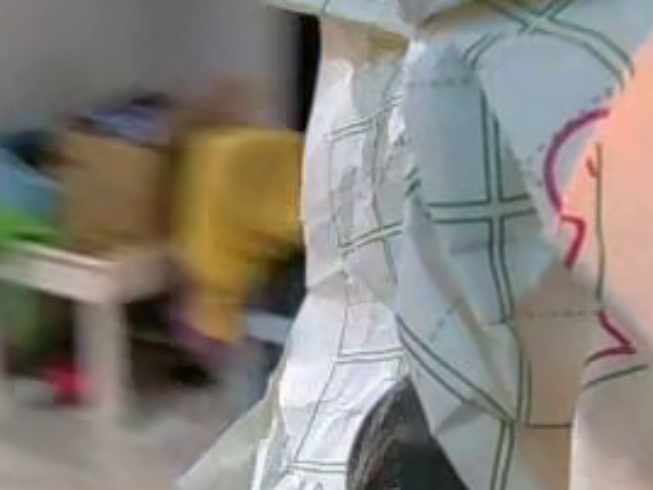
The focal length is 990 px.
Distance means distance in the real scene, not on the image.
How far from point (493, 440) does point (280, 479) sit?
0.205 feet

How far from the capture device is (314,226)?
13.9 cm

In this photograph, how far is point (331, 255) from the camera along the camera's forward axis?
0.14 metres

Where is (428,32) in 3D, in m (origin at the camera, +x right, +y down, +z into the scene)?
(0.008, -0.015, 0.073)

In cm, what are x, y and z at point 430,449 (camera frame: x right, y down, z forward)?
(0.7, 1.3, 6.3)

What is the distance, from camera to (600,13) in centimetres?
6.6

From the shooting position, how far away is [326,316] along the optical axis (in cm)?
13.6

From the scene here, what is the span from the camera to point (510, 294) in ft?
0.22

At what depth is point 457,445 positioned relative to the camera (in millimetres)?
67

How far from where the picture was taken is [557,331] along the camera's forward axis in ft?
0.21

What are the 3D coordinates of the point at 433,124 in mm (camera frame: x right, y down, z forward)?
(8, -8, 70)

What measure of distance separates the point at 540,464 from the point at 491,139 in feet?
0.07

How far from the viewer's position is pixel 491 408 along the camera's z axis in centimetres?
6.7

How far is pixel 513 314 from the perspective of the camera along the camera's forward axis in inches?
2.62
